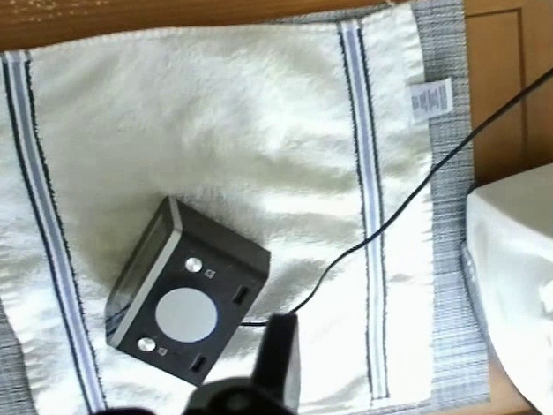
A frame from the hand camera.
Say how much deeper the point at (313, 346) sits than the point at (223, 239). Give it in inches. No need to be exact. Format: JSON
Answer:
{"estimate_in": 3}
Tell me the distance from the camera to the point at (271, 104). Give it in inches. No need to be exact. Format: JSON
Answer:
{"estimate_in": 18}
Please give distance of the point at (271, 104) from the point at (313, 346). Give it in inches. No need to be exact. Format: JSON
Answer:
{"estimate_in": 8}
So how far is the point at (496, 192) from the point at (223, 239)? Give it in inches. No need to be exact. Format: JSON
Answer:
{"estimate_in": 7}
Tell me the distance from the camera to the point at (261, 127). Give it in inches. No need to be exact. Format: JSON
Answer:
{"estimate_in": 18}
What is the distance between the camera and the point at (496, 192)? Give it in inches. No need to be exact. Format: JSON
Answer:
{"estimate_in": 17}
